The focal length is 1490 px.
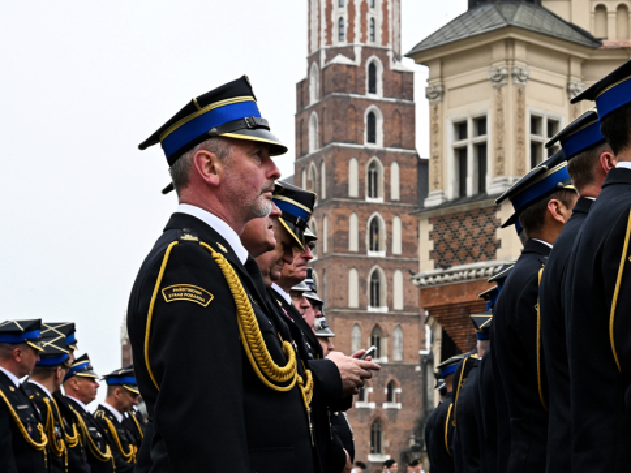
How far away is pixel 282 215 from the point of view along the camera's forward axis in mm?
7860

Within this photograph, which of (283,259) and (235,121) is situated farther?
(283,259)

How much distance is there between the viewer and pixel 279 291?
7093mm

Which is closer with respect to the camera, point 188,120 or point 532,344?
point 188,120

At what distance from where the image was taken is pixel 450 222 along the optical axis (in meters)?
31.4

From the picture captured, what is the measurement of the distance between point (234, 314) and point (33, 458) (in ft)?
26.5

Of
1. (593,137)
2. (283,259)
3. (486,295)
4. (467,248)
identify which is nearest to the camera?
(593,137)

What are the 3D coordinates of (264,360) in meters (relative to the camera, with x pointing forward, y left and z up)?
(4.65, 0.16, -0.38)

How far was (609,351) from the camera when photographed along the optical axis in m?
4.55

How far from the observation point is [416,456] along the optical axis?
5854 cm

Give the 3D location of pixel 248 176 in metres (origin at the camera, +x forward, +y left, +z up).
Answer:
(4.89, 0.22, 0.20)

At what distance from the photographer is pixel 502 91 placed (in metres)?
30.5

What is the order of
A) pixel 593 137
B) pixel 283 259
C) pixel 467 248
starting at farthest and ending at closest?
pixel 467 248 > pixel 283 259 > pixel 593 137

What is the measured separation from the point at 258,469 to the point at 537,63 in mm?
27103

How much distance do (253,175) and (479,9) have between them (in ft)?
90.0

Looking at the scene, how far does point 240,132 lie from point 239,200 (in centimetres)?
22

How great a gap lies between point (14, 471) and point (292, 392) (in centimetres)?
695

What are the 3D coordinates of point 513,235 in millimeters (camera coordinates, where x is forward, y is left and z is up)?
(30536, -4046, 29)

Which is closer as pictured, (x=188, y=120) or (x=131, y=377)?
(x=188, y=120)

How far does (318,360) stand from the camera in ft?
17.2

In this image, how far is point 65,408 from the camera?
14555mm

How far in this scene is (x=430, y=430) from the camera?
47.4 ft

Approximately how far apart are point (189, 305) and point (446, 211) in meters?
27.2
